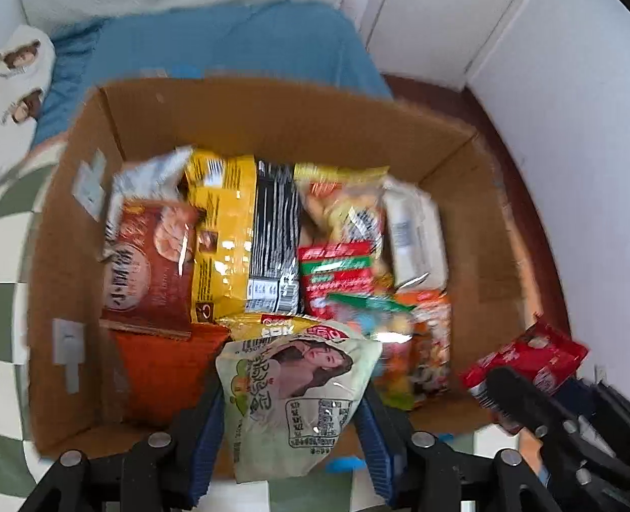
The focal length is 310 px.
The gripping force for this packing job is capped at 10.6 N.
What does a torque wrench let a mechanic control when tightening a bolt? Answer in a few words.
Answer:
The tightening torque applied
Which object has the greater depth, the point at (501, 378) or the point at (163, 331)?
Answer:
The point at (163, 331)
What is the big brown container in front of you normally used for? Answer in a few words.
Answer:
Storing or shipping goods
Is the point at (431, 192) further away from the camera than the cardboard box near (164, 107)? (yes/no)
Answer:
Yes
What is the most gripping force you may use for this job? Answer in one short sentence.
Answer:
You may use at most 10.6 N of gripping force.
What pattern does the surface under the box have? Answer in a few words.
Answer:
Green and white checks
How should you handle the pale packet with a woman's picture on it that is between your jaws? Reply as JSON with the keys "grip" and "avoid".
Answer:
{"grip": "gentle but secure", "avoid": "squeezing hard enough to burst the packet"}
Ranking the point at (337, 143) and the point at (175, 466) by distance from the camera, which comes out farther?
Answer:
The point at (337, 143)
